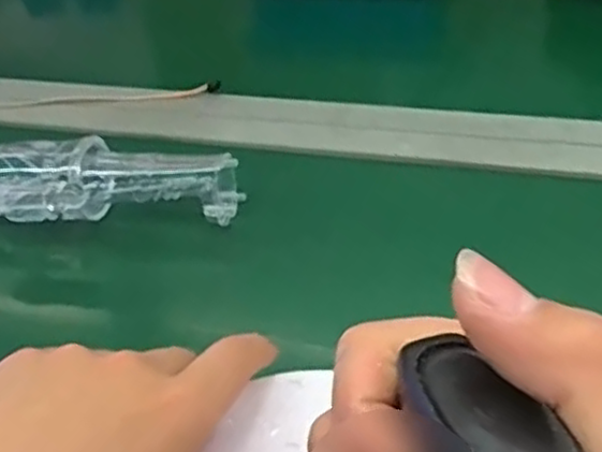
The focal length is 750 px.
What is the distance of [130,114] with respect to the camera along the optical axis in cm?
76.5

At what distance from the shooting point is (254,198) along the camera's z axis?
0.674m

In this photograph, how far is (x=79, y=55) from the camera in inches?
55.35

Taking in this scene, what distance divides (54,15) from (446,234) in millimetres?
886

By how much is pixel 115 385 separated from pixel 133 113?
1.771 feet

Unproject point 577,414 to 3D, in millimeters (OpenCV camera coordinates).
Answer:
(50, 34, 138)

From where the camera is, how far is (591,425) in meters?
0.136

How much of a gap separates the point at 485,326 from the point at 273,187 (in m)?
0.538

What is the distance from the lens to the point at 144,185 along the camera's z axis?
626 millimetres

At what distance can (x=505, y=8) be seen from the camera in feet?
3.506

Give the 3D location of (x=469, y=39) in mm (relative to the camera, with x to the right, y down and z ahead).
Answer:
(263, -293, 1162)

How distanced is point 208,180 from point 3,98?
321 millimetres

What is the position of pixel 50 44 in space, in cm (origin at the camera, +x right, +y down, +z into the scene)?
(-46.5, -33.8, 136.2)

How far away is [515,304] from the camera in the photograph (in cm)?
14.8

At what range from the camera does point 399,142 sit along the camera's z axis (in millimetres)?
724

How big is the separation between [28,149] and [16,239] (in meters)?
0.095

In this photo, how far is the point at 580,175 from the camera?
69.5 centimetres
